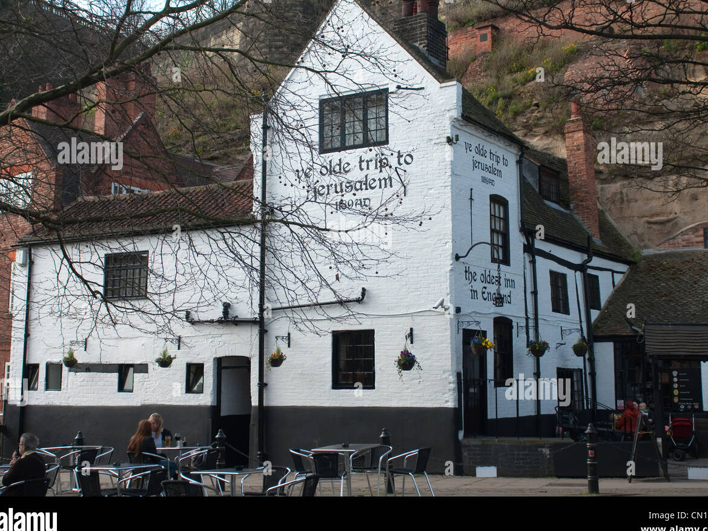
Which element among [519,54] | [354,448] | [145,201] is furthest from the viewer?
[519,54]

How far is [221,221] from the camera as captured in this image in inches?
429

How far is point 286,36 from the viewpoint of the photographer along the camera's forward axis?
468 inches

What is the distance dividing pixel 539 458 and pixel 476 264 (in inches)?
185

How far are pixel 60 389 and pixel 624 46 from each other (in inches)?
1057

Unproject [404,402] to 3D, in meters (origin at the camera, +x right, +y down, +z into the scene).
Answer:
(1.12, 3.05, 17.39)

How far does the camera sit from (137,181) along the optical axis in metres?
28.2

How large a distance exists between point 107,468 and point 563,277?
49.3 feet

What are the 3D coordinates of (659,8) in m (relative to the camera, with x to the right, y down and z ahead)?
(12.90, -10.86, 32.76)

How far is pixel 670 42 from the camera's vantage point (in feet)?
104

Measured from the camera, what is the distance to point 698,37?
36.3 feet

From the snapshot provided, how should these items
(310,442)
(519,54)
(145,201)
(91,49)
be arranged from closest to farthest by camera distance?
(91,49), (310,442), (145,201), (519,54)

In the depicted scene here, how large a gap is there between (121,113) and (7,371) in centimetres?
1769

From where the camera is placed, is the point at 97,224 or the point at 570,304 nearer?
the point at 97,224

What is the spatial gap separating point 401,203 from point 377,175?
39.0 inches

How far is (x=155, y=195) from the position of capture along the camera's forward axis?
20.2 meters

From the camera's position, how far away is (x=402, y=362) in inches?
670

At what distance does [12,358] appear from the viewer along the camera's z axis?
22.5m

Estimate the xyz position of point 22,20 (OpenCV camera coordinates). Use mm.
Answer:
(-4270, -3154, 10065)

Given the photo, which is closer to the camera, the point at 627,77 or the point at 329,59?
the point at 627,77

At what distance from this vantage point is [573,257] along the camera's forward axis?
75.9 feet

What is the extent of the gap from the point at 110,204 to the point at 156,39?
2.39 meters

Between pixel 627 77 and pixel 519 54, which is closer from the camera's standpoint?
pixel 627 77
